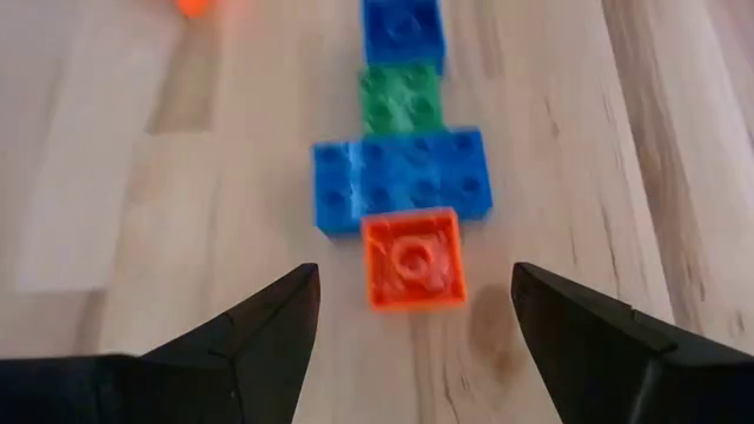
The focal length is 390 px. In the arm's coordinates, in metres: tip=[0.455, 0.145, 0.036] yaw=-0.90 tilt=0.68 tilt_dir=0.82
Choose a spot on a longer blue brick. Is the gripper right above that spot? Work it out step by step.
Longer blue brick: pixel (401, 177)
Going straight down, the gripper lands at: (422, 286)
Offset right in the picture ≈ -0.007 m
Offset up in the picture ≈ 0.039 m
Picture right, in the arm's axes = (cos(yaw), sin(yaw)) = (cos(-0.90), sin(-0.90)) = (0.622, -0.783)
Picture up, in the arm's axes = (-sin(yaw), cos(yaw)) = (0.783, 0.622)
Move = offset right * picture right + offset up * picture up = -0.007 * (0.622, -0.783) + 0.039 * (0.783, 0.622) = (0.026, 0.030) m
New position = tip + move = (0.455, 0.145) + (0.026, 0.030) = (0.481, 0.175) m
Length of the move = sqrt(0.026^2 + 0.030^2) = 0.040 m
Lined up (within 0.02 m)? 0.040 >= 0.02, so no
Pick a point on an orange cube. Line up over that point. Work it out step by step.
Orange cube: pixel (411, 259)
Going straight down, the gripper lands at: (422, 286)
Offset right in the picture ≈ -0.004 m
Offset up in the picture ≈ 0.010 m
Picture right, in the arm's axes = (cos(yaw), sin(yaw)) = (cos(-0.90), sin(-0.90)) = (0.622, -0.783)
Picture up, in the arm's axes = (-sin(yaw), cos(yaw)) = (0.783, 0.622)
Move = offset right * picture right + offset up * picture up = -0.004 * (0.622, -0.783) + 0.010 * (0.783, 0.622) = (0.005, 0.009) m
New position = tip + move = (0.455, 0.145) + (0.005, 0.009) = (0.460, 0.154) m
Length of the move = sqrt(0.005^2 + 0.009^2) = 0.010 m
Lined up before moving (within 0.02 m)? 0.010 < 0.02, so yes
